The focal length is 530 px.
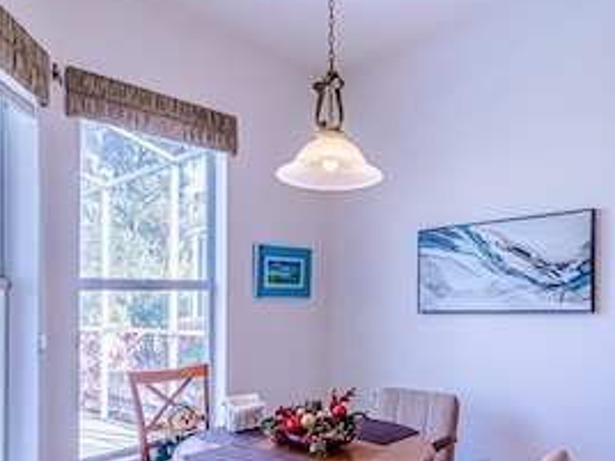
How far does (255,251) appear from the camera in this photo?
11.4 ft

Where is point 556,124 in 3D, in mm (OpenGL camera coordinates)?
(1364, 540, -2947)

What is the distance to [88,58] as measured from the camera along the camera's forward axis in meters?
2.85

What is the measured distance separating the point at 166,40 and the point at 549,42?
6.96ft

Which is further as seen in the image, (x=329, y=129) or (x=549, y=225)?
(x=549, y=225)

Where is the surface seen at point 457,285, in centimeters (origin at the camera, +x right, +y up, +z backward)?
(93, -36, -317)

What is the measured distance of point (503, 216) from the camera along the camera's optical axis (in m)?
3.06

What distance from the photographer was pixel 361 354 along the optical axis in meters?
3.65

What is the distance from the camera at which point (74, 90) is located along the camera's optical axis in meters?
2.71

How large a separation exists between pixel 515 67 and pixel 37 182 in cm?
259

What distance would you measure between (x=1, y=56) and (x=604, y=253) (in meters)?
2.84

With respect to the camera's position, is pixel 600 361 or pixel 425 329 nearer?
pixel 600 361

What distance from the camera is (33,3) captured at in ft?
8.43

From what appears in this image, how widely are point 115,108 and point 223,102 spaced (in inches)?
30.7

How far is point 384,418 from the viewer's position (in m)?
2.78

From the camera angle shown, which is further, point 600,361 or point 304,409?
point 600,361

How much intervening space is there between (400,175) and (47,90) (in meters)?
2.10

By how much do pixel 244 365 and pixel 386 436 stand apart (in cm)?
143

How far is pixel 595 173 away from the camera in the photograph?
9.10ft

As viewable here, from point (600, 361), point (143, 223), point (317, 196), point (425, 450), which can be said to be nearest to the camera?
point (425, 450)

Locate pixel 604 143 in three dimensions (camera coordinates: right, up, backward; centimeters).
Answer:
(154, 42, -277)

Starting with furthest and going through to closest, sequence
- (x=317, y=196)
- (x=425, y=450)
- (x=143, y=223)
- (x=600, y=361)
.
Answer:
(x=317, y=196) > (x=143, y=223) > (x=600, y=361) > (x=425, y=450)

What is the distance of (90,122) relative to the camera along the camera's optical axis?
2.88 metres
